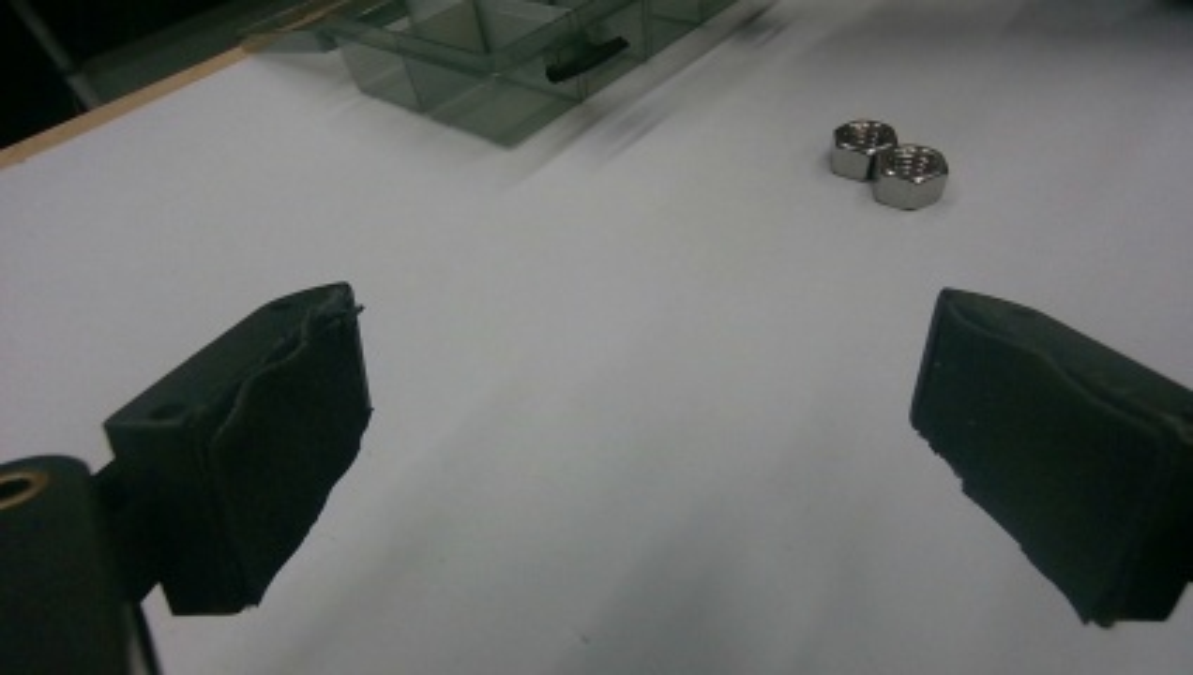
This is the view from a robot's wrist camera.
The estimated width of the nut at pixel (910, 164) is 0.022 m.
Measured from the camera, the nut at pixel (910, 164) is 0.207 m away.
